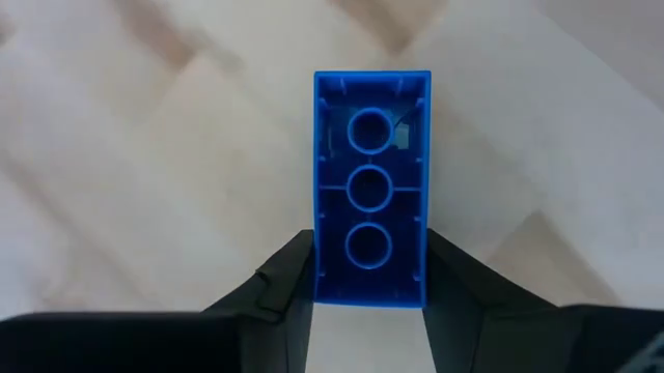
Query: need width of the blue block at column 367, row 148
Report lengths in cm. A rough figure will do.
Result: roughly 3 cm
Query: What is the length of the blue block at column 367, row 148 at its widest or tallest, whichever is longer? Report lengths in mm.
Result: roughly 61 mm
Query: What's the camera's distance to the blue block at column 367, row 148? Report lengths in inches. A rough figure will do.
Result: roughly 4 in
